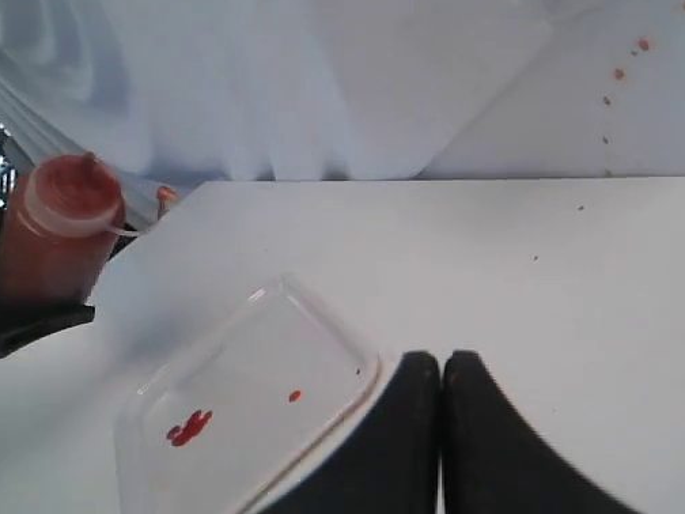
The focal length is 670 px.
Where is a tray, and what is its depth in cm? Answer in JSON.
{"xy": [330, 424], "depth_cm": 43.3}
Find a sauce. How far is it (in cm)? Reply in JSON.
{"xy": [186, 427], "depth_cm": 53.2}
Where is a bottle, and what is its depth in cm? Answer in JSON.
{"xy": [56, 235], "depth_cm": 48.7}
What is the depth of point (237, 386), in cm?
54.1
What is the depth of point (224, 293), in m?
0.73
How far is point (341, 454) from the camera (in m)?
0.08
